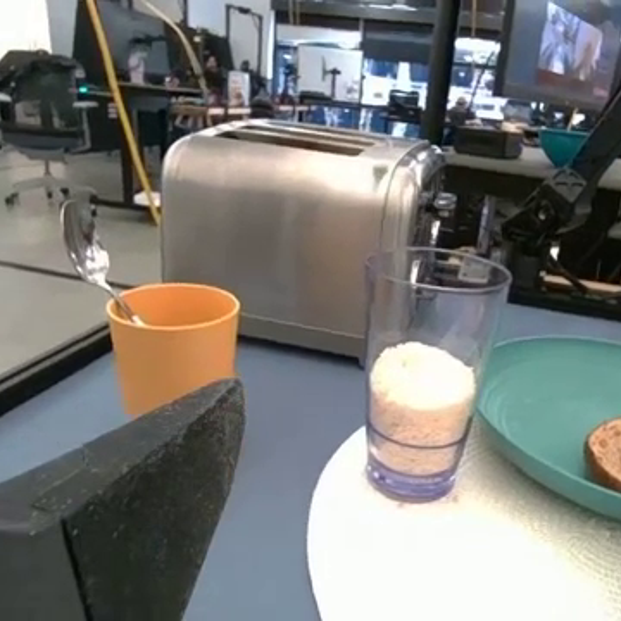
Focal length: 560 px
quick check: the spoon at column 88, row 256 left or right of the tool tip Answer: That's left.
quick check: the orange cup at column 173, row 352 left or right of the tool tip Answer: That's left.
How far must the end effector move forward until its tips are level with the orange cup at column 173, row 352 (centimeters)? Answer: About 21 centimeters, forward only.
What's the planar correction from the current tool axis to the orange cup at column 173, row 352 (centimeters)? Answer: Move 14 centimeters to the left and 8 centimeters down.
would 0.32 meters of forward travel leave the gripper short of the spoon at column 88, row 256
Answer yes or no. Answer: No
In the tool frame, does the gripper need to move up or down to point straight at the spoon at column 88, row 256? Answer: To aim directly at the spoon at column 88, row 256, the end effector must shift, in its own frame, down.
